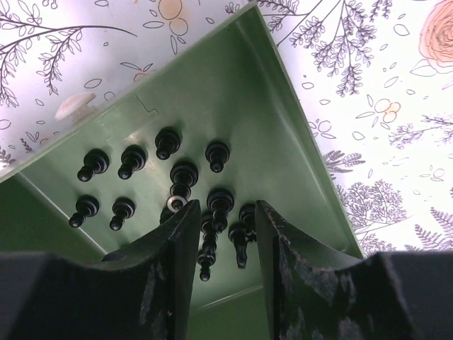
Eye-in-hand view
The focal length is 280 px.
Question: Would the black pawn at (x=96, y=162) be in the half of this photo touching the neighbouring image if the neighbour went on the left?
A. yes
B. no
Answer: A

Question: A person stands in front of the camera, facing it. Which of their hands, left or right, is nearer to the black pawn?
A. right
B. left
Answer: A

